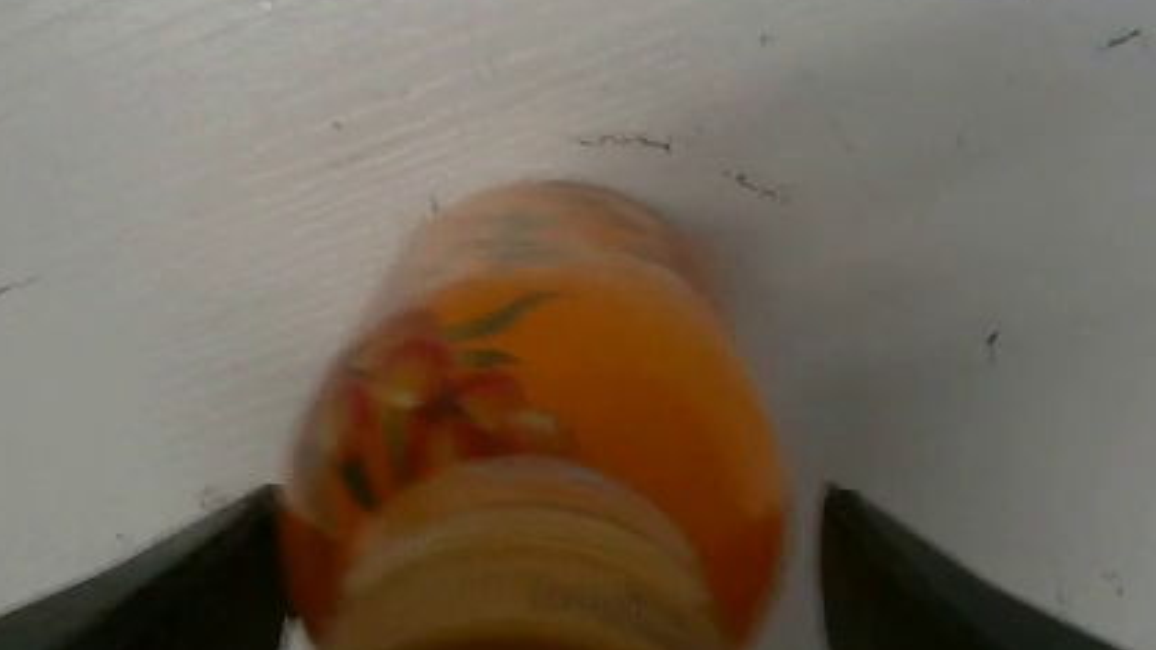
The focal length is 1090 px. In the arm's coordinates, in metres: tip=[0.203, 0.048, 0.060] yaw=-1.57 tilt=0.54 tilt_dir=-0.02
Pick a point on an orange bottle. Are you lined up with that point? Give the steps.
Orange bottle: at (535, 518)
Spot straight below the gripper: (557, 516)
Offset right in the picture ≈ 0.000 m
Offset up in the picture ≈ 0.025 m
Picture right, in the arm's axes = (cos(yaw), sin(yaw)) = (cos(-1.57), sin(-1.57)) = (0.001, -1.000)
Picture up, in the arm's axes = (-sin(yaw), cos(yaw)) = (1.000, 0.001)
Move = offset right * picture right + offset up * picture up = 0.000 * (0.001, -1.000) + 0.025 * (1.000, 0.001) = (0.025, 0.000) m
New position = tip + move = (0.203, 0.048) + (0.025, 0.000) = (0.228, 0.048) m
Length of the move = sqrt(0.025^2 + 0.000^2) = 0.025 m
Lined up (within 0.02 m)? 0.025 >= 0.02, so no
